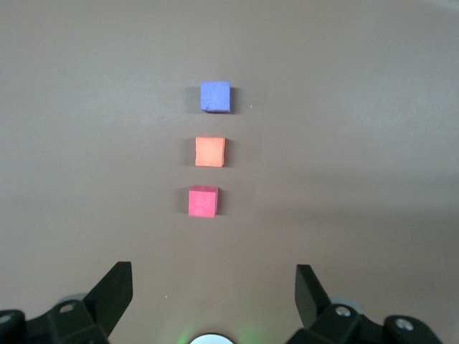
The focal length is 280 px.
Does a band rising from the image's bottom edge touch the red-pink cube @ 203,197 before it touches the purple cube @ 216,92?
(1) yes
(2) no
1
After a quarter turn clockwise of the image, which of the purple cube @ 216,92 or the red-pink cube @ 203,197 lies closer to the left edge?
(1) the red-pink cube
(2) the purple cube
1
